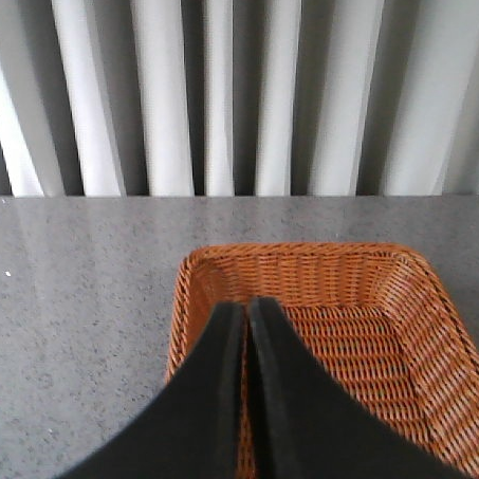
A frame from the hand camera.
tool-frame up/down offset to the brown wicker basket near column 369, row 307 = 210 millimeters down
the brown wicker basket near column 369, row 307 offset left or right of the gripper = 120 millimeters right
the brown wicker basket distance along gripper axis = 359 millimeters
